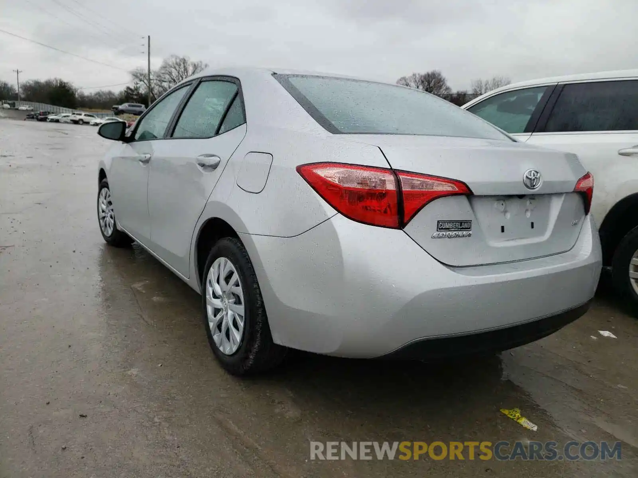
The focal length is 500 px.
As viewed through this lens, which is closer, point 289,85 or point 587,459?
point 587,459

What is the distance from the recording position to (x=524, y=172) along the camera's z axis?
217 cm

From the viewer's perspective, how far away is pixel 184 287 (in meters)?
4.00

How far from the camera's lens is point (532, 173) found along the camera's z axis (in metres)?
2.19

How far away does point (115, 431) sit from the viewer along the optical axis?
2154 mm

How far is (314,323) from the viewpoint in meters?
2.04

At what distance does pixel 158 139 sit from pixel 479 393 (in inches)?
107

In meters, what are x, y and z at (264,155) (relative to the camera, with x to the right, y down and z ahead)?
(-0.26, -0.39, 2.34)

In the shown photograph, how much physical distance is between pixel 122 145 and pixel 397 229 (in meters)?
3.36

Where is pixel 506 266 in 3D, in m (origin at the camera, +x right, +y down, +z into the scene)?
(0.78, 0.11, 2.10)

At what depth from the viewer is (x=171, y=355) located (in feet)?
9.39

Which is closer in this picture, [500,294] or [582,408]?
[500,294]

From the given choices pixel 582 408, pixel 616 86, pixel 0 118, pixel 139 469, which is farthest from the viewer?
pixel 0 118

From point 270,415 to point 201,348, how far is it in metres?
0.83

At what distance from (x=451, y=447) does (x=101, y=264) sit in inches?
136

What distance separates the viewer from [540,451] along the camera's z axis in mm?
2184

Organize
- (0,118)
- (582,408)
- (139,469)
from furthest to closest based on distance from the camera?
(0,118), (582,408), (139,469)

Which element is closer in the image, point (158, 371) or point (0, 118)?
point (158, 371)

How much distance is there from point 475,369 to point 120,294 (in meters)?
2.57

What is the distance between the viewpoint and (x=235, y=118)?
9.04 ft

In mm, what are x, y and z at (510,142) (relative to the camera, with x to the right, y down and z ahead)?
(1001, -506, 2621)

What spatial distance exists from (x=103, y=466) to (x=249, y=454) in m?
0.56

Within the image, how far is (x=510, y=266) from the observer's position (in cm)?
211
